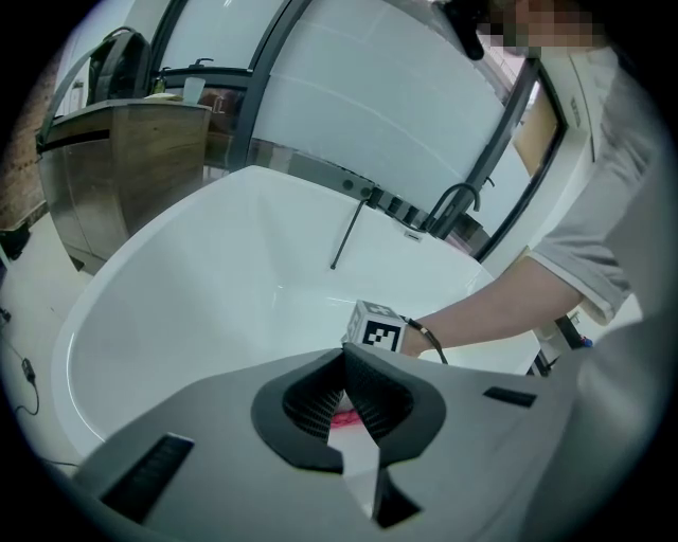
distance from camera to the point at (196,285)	0.236 metres.
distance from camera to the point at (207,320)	0.254 metres.
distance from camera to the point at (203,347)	0.218 metres.
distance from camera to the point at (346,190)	1.005 metres.
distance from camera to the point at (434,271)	0.810 metres.
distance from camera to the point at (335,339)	0.641 metres.
